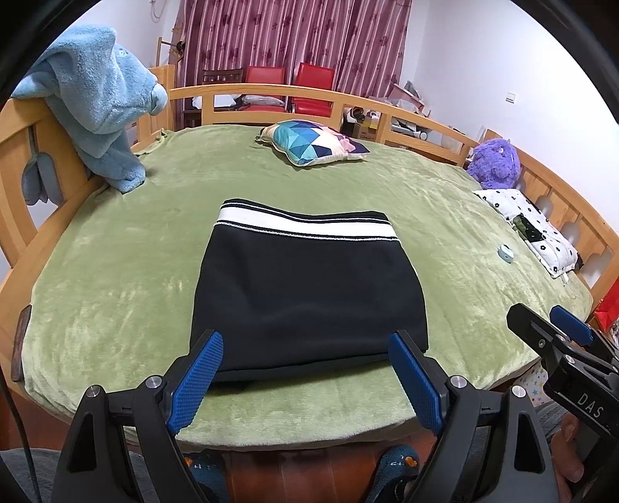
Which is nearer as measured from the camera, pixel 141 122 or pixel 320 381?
pixel 320 381

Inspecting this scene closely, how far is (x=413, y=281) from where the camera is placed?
1.114 feet

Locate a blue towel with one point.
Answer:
[97, 100]

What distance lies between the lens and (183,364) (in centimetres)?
8.2

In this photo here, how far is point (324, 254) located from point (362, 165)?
634 mm

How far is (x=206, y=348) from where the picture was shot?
0.312ft

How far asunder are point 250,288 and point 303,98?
86.94 inches

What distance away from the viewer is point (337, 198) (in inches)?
23.60

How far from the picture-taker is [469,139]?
1.12m

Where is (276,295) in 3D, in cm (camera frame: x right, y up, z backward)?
(-3.8, -3.3, -29.7)

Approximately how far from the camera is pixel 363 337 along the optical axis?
0.886ft

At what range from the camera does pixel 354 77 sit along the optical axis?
1.85m

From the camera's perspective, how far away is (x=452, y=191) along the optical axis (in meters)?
0.89

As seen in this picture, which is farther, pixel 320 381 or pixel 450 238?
pixel 450 238

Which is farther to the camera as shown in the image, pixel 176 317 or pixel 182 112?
pixel 182 112

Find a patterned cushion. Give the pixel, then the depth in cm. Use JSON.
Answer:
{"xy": [310, 141], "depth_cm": 70.7}

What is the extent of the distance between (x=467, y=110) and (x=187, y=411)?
2.29 metres

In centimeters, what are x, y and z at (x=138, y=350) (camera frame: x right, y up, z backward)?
(-21.4, -10.4, -23.5)

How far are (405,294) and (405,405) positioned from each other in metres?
0.16

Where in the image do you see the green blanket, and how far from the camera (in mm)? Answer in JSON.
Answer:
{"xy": [116, 270], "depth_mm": 315}

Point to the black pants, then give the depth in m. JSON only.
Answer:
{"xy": [306, 286], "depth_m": 0.312}
